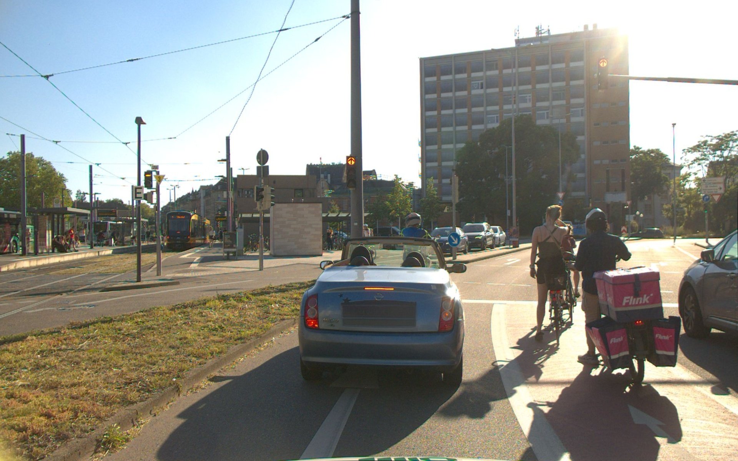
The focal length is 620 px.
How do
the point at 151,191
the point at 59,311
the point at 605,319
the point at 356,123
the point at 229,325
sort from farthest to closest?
1. the point at 151,191
2. the point at 356,123
3. the point at 59,311
4. the point at 229,325
5. the point at 605,319

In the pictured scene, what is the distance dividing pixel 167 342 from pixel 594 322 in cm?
494

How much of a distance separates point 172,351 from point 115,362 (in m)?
0.71

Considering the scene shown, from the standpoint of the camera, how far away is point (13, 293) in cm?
1662

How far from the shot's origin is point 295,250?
34507 millimetres

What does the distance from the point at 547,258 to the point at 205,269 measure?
18.8 meters

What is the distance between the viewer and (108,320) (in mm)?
9446

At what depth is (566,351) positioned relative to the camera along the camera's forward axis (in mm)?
7849

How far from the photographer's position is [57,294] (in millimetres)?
16166

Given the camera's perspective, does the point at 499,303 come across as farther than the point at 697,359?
Yes

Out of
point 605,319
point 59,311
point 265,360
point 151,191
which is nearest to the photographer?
point 605,319

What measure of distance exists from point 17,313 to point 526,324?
969 centimetres

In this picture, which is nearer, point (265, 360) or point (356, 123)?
point (265, 360)

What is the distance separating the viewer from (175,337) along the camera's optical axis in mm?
7880

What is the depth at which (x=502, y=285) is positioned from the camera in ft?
54.3

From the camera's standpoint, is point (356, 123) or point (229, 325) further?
point (356, 123)

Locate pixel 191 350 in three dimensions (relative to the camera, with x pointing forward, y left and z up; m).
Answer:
(7.08, 2.09, -1.35)

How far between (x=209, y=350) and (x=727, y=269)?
653 centimetres

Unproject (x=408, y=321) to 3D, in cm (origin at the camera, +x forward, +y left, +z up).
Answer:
(583, -32, -85)

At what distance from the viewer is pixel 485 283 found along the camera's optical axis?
17121 mm

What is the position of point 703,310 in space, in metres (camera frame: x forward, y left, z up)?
(8.82, -4.68, -1.13)

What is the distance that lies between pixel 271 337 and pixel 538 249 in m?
3.86

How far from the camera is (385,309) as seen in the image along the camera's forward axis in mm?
5824
